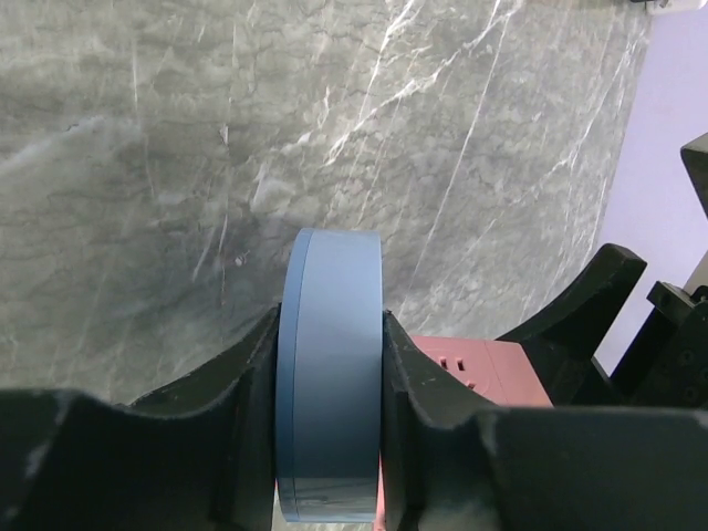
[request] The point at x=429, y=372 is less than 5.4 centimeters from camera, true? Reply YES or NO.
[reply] NO
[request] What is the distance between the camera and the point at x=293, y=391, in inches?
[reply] 4.4 inches
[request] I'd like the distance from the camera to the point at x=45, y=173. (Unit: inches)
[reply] 5.4 inches
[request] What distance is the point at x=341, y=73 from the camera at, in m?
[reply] 0.212 meters
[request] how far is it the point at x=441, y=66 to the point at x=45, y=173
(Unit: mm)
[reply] 221 millimeters
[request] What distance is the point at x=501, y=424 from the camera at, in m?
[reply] 0.037 meters
